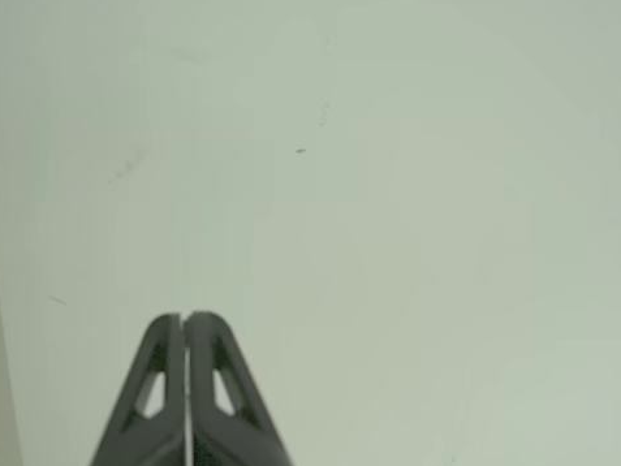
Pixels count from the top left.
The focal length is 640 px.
Along the viewing direction, how far away is point (1, 417)?
a) 4 cm
b) 39 cm
c) 19 cm
d) 9 cm
Answer:
b)
Checking: how far is point (608, 38) from point (354, 431)?
a) 22 cm
b) 11 cm
c) 45 cm
Answer:
c)
Which is farther out, point (74, 344) or point (608, 38)?
a) point (74, 344)
b) point (608, 38)
Answer:
a)
How far is point (1, 417) located from point (501, 125)?
a) 47 cm
b) 32 cm
Answer:
a)
What's the camera's distance to point (354, 431)?
a) 8 cm
b) 74 cm
c) 35 cm
d) 17 cm
Answer:
b)
